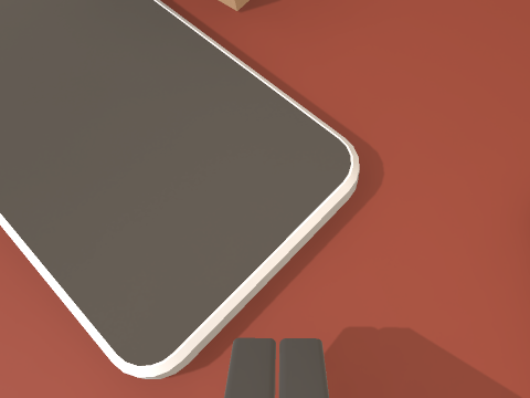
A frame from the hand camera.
Looking down from my wrist, is the phone @ <134, 165> off to my left? yes
Robot, is the spot at pixel <328, 16> under 2 inches from your finger tips? no
Along the approach direction, how far must the gripper still advance to reach the phone @ <134, 165> in inches? 1.6 inches
Tell me how the hand must move, in its own frame, to be at the spot at pixel <426, 396>. (in inches) right by 1.2 inches, then down by 0.4 inches, then forward by 0.2 inches
How far is the phone @ <134, 165> displaced vertically from the end effector's aim, in the end effector frame in inches? up by 1.2 inches
